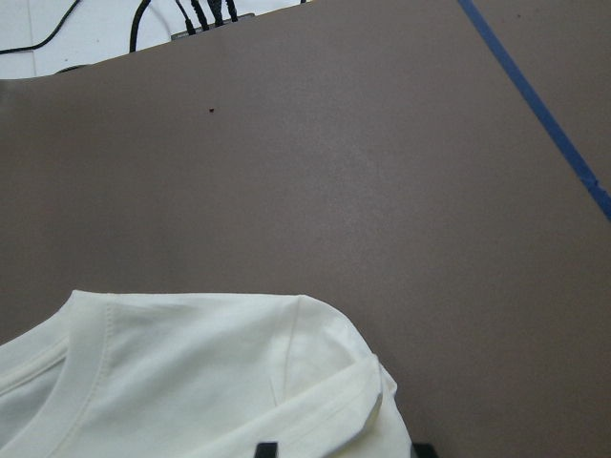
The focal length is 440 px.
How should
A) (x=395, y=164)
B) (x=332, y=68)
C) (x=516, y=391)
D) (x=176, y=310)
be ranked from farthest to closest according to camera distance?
(x=332, y=68) → (x=395, y=164) → (x=176, y=310) → (x=516, y=391)

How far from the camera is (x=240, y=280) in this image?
0.868 ft

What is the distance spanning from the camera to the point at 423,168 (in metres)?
0.289

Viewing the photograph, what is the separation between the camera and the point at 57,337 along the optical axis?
25.4 cm

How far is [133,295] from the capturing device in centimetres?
26.3

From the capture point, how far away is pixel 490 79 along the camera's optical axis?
31.7 cm

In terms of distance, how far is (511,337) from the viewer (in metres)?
0.242

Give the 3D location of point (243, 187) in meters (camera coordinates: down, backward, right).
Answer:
(-0.026, -0.290, -0.041)

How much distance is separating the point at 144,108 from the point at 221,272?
143 mm

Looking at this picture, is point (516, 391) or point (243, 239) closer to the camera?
point (516, 391)

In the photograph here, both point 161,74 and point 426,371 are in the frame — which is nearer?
point 426,371

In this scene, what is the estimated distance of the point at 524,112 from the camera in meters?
0.304

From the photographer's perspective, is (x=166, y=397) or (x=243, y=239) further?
(x=243, y=239)

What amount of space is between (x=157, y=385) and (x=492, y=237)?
0.694ft

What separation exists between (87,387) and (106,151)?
15.7cm

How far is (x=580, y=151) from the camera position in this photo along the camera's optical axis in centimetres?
28.9

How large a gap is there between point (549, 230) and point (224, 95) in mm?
236

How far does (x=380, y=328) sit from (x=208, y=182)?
14.5 centimetres

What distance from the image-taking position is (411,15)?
0.347m

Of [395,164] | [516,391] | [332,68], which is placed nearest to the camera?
[516,391]

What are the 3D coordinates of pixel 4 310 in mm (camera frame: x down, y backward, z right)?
(50, -263, -181)

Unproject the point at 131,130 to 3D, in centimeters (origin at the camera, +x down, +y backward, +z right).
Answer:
(-6.9, -31.4, -12.5)

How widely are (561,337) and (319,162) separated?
0.176 metres
